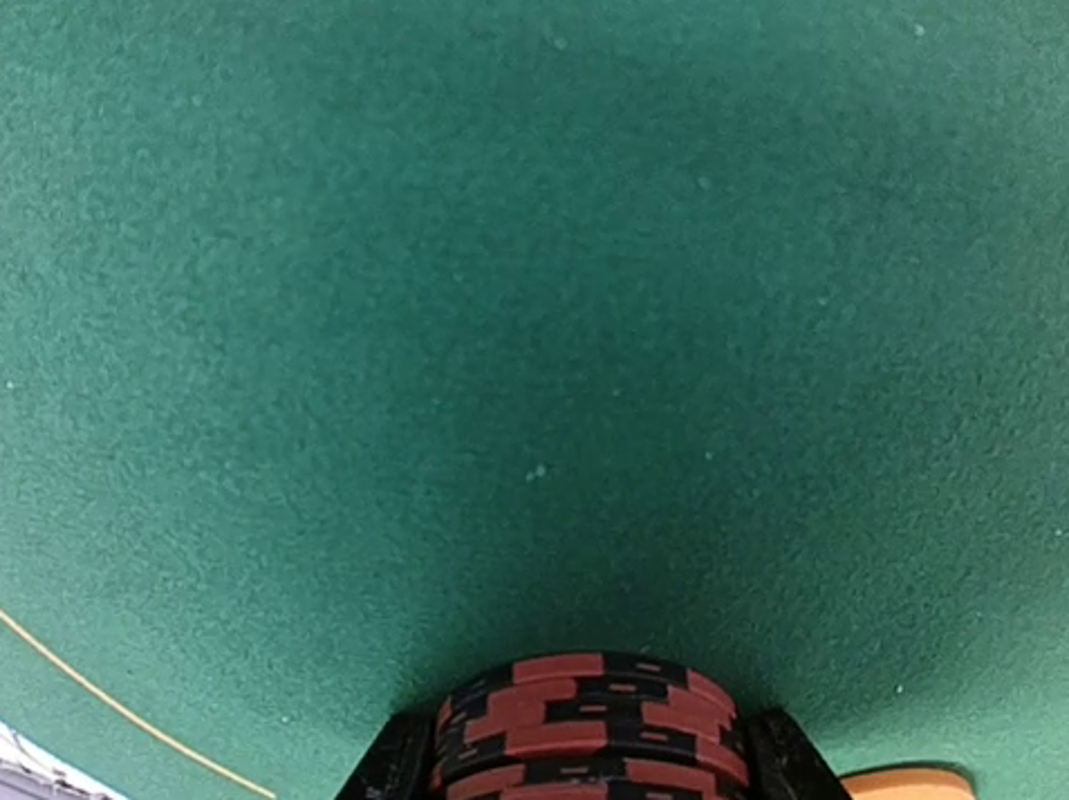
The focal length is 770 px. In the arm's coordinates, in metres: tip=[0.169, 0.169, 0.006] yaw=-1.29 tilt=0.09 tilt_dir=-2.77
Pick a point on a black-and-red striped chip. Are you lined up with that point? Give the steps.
Black-and-red striped chip: at (615, 798)
Spot straight below the gripper: (592, 749)
Error right in the picture ~ 0.003 m
Error up in the picture ~ 0.023 m, after correcting for the viewing angle (in raw pixels, the point is below the landing spot)
Picture right, in the arm's axes = (cos(yaw), sin(yaw)) = (cos(-1.29), sin(-1.29)) = (0.277, -0.961)
Picture up, in the arm's axes = (-sin(yaw), cos(yaw)) = (0.961, 0.277)
Move = error right * picture right + error up * picture up = 0.003 * (0.277, -0.961) + 0.023 * (0.961, 0.277) = (0.023, 0.003) m
Target = tip + move = (0.169, 0.169) + (0.023, 0.003) = (0.192, 0.172) m
Length of the move = sqrt(0.023**2 + 0.003**2) = 0.023 m
Lined up (within 0.02 m)? 0.023 >= 0.02, so no
